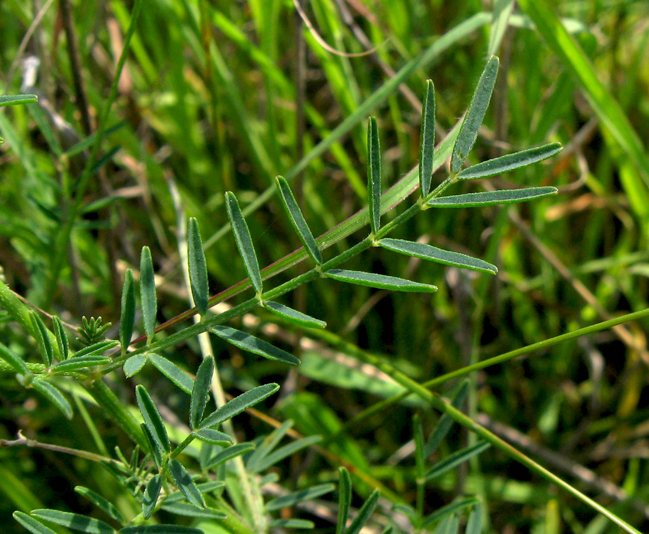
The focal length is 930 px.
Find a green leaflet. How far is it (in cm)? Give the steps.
Position in the image: (492, 197)
Opposite edges: (426, 203), (557, 191)
Apparent size = √((557 − 426)² + (203 − 191)²) = 132 px
Physical size ≈ 1.9 cm
Depth = focal length × physical size ÷ apparent size = 930 × 1.9 ÷ 132 = 13.4 cm
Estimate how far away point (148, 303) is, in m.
0.143
